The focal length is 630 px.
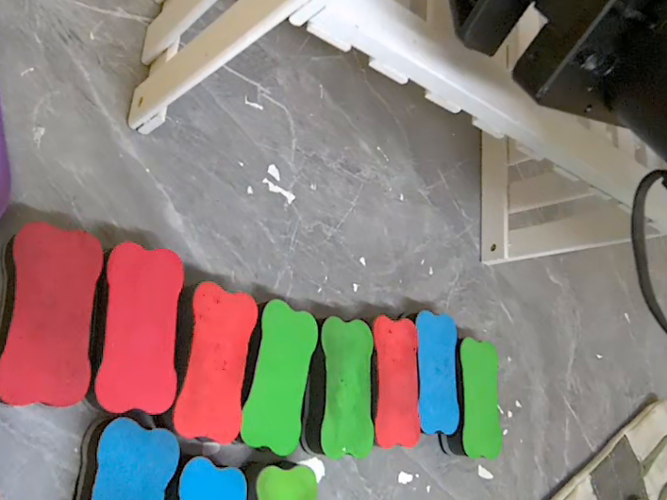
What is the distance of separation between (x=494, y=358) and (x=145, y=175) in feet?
0.878

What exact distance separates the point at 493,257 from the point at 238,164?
0.217 m

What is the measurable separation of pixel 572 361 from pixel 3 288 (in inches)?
17.75

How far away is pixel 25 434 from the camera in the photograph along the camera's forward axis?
264 millimetres

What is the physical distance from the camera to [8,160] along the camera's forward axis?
269mm

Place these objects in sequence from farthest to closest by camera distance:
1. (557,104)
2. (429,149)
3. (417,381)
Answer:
(429,149) → (417,381) → (557,104)

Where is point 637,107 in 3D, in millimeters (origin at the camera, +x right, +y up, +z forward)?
(93, 42, 206)

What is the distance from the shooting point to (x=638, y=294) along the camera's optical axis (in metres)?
0.646

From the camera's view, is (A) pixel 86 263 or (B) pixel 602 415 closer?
(A) pixel 86 263

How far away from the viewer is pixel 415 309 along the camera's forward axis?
0.438 m

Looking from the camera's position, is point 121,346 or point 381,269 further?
point 381,269

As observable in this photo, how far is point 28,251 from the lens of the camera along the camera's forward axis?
0.849 feet

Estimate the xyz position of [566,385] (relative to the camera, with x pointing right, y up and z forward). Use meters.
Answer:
(0.186, -0.102, 0.540)

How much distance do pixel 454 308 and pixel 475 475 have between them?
0.106 m

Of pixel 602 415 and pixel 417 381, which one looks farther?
pixel 602 415

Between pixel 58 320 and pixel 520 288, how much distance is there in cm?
37.0

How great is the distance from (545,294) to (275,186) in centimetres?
27.5

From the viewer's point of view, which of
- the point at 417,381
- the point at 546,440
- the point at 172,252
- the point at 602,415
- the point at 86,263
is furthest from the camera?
the point at 602,415

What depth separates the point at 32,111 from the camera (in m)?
0.284

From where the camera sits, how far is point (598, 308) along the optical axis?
59.5 centimetres

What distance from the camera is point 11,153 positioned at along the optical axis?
0.275m

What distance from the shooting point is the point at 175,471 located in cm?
28.9

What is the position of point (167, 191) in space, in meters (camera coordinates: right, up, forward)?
(-0.089, 0.029, 0.325)
